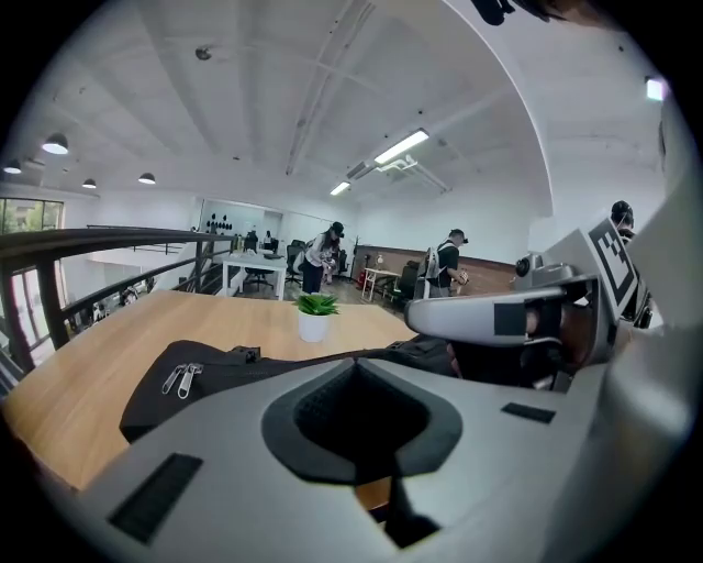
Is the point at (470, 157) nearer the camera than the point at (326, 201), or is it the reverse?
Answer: The point at (470, 157)
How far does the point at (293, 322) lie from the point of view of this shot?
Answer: Approximately 0.58m
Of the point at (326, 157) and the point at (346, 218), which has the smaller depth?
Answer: The point at (326, 157)
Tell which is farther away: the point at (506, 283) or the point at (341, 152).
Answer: The point at (341, 152)
